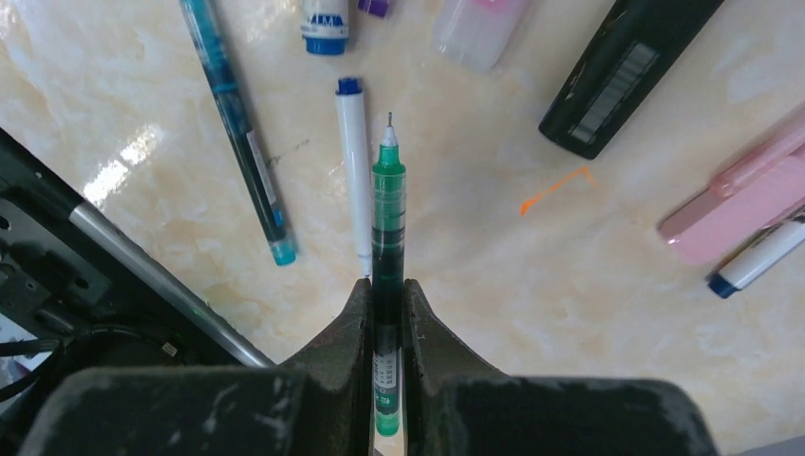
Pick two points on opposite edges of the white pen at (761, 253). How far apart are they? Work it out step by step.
Real size ≈ 1.2 cm
Opposite edges: (753, 242), (771, 266)
Size in pixels = √((771 - 753)² + (266 - 242)²) = 30 px
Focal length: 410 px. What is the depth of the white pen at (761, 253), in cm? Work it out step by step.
Distance = focal length · real size / size in pixels = 410 · 1.2 / 30 = 16.4 cm
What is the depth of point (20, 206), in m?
0.179
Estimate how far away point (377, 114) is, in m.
0.154
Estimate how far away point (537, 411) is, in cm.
3.3
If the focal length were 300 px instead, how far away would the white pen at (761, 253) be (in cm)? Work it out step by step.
Distance = focal length · real size / size in pixels = 300 · 1.2 / 30 = 12.0 cm
